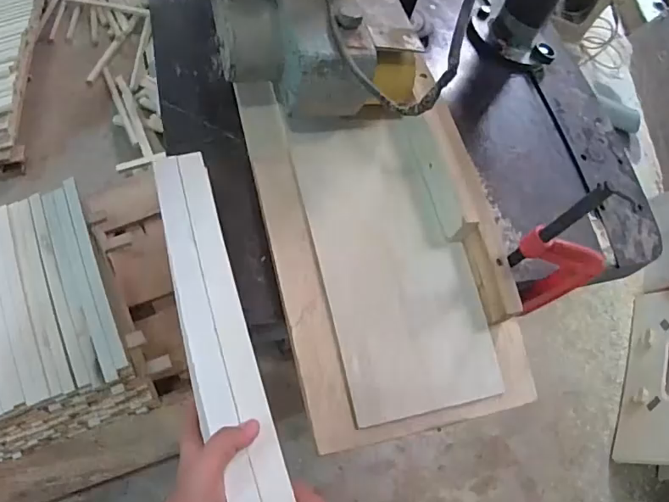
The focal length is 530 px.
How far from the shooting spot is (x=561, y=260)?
538 mm

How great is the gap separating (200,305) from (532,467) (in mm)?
1236

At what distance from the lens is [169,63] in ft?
2.244

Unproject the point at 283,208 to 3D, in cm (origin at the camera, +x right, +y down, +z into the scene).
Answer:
(-5.7, -4.9, 59.8)

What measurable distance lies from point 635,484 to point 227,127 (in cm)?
155.5

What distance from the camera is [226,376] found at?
1.341 ft

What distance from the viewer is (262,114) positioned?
2.129 ft

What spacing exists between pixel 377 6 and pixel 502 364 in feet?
1.458

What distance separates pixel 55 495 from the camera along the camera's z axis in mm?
955

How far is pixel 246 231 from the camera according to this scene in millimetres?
603

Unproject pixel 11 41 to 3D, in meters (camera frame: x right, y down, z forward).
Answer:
(-0.960, -0.711, 1.312)

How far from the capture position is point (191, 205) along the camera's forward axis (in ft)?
1.643

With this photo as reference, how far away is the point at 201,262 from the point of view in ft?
1.534

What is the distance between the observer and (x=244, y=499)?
0.360m

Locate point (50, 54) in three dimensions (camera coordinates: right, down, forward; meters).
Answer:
(-0.961, -0.748, 1.564)
